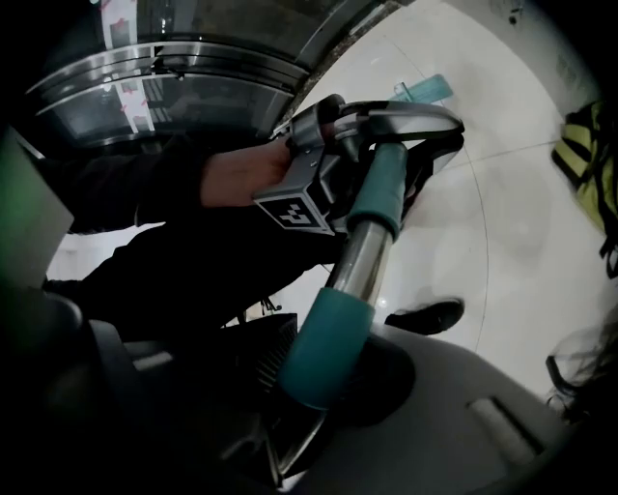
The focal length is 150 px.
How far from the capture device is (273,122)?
4.106ft

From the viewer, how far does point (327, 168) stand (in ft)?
0.34

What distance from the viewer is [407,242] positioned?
48.3 centimetres

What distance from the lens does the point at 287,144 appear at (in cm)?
13.3

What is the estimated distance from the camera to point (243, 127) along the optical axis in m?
1.23

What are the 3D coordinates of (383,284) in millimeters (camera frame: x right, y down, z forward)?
(316, 168, 578)

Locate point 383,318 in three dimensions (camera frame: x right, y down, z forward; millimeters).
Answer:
(334, 331, 583)

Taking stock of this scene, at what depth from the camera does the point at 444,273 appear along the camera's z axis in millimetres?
382

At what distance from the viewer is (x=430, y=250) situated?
420 millimetres

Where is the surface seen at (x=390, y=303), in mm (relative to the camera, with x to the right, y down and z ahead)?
(344, 246, 557)

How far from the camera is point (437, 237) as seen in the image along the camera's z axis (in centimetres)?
39.4

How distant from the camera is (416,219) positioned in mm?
447
